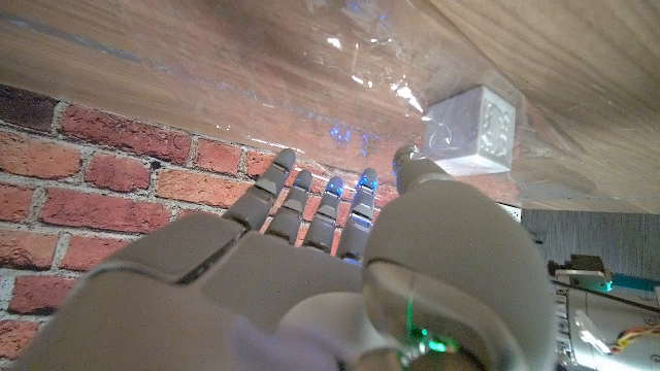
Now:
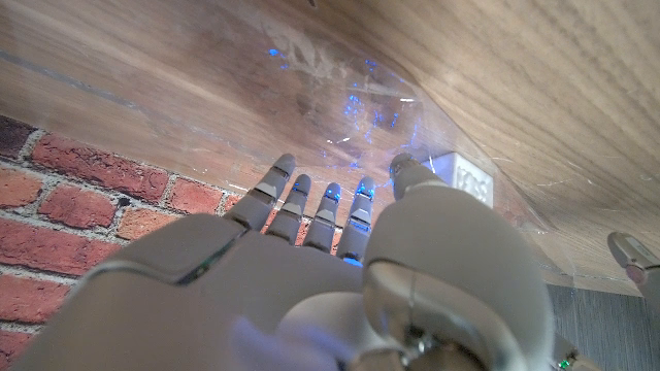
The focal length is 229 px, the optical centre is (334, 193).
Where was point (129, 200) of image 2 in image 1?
[160, 163]
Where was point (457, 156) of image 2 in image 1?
[484, 88]
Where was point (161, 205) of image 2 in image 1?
[189, 165]
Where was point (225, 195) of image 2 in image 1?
[244, 151]
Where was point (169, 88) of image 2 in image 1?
[203, 47]
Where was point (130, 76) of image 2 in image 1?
[165, 39]
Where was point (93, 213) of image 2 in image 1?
[132, 178]
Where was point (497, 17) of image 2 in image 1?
out of view
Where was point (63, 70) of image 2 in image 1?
[98, 39]
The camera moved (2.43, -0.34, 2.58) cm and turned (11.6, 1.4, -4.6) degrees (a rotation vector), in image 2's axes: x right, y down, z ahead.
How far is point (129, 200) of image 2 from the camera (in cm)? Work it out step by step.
Same point in image 1: (160, 163)
Lens distortion: small
Corrected for the turn = (160, 163) rotated by (-11.6, -1.4, 4.6) degrees = (154, 195)
Shift in x = 154 - 129 = 25 px
Pixels from centre = 154 - 334 = -180 px
Depth = (focal length * move right - pixels from centre * move ahead) / shift = (229 * 2.43 - (-180) * 2.58) / 25 = (556.47 - (-464.4)) / 25 = 1020.87 / 25 = 40.8 cm
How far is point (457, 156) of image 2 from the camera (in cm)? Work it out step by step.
Same point in image 1: (484, 88)
Lens distortion: small, but non-square pixels can throw off triangulation
Depth: about 16.5 cm
